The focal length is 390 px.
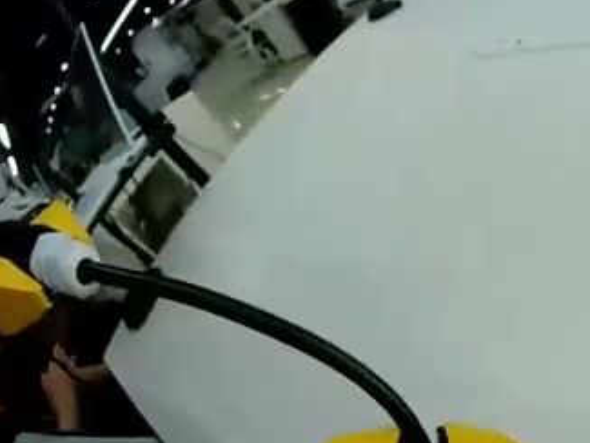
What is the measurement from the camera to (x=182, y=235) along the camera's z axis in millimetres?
626

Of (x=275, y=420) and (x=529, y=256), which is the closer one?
(x=529, y=256)

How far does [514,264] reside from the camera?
22.6cm

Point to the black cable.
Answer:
(255, 316)

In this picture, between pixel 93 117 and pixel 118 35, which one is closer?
pixel 93 117

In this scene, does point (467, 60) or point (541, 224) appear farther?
point (467, 60)

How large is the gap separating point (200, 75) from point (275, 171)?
18.842 feet

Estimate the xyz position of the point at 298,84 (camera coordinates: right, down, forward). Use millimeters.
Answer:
(-4, -292, 795)

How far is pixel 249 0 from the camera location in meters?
5.020

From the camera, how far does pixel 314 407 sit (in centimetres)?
25.5

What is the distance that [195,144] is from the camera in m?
2.019

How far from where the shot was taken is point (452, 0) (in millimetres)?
680

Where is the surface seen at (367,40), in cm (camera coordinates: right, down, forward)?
(13.6, -39.2, 75.9)

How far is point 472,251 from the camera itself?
25.5cm

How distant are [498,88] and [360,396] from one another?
35.4 cm

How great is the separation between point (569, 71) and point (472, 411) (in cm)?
36.4

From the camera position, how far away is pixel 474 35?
19.73 inches

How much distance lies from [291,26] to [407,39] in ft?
10.885
